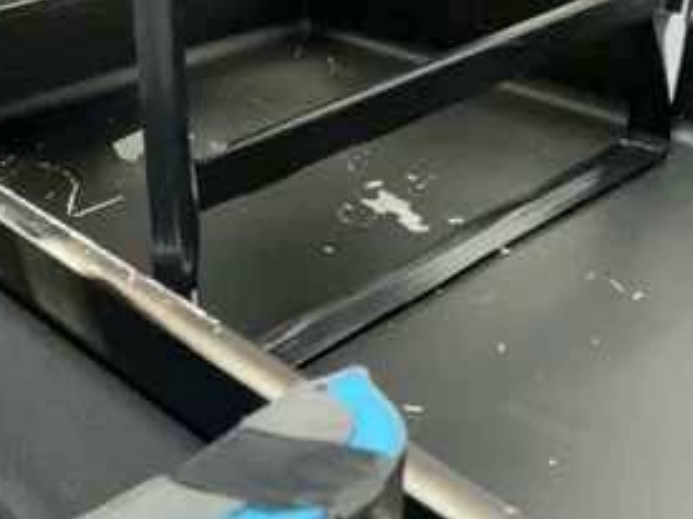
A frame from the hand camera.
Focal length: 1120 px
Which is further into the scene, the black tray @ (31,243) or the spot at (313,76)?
the spot at (313,76)
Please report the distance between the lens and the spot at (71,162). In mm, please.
449 mm
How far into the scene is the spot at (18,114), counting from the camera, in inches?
19.2 in
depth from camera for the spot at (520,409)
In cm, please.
31.1 cm
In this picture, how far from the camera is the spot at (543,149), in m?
0.460 m
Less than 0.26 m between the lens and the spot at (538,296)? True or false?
false
